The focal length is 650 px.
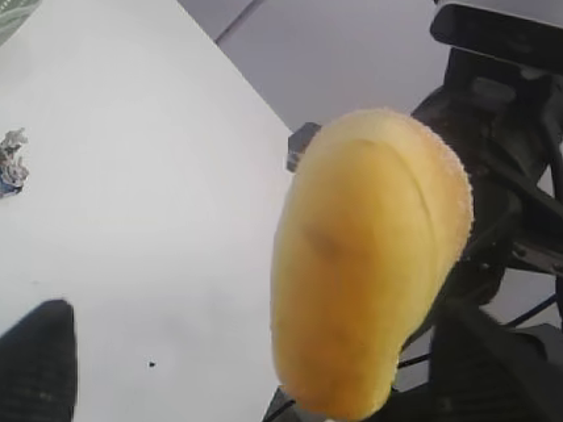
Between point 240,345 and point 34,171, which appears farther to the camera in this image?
point 240,345

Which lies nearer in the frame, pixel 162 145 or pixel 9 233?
pixel 9 233

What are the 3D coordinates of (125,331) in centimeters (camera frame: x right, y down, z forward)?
(-12.1, 9.3, 50.1)

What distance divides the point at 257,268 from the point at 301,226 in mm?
471

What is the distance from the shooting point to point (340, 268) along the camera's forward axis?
0.18 m

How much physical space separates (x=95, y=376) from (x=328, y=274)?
0.33 metres

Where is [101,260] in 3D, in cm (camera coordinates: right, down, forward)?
(-14.5, 4.0, 51.7)

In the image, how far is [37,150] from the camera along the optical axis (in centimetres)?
52.5

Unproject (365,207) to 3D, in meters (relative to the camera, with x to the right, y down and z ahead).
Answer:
(0.022, -0.001, 0.175)

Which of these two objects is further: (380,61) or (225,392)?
(380,61)

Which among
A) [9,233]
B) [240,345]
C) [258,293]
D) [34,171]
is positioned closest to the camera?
[9,233]

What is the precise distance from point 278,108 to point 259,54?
92mm

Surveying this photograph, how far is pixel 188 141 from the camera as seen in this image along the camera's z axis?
0.68 metres

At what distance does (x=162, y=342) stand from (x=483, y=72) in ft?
1.11

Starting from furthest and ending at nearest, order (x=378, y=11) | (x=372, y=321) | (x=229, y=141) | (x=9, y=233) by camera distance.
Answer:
1. (x=378, y=11)
2. (x=229, y=141)
3. (x=9, y=233)
4. (x=372, y=321)

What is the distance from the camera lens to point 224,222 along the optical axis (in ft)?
2.13

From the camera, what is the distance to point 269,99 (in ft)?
3.32

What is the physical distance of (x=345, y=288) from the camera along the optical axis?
18.0cm

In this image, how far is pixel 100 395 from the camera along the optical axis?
45.9 centimetres

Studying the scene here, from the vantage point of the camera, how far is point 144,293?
0.53m

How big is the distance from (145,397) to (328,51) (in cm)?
61.5

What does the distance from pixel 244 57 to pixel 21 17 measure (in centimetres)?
53.7

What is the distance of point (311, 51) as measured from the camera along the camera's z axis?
3.119 ft
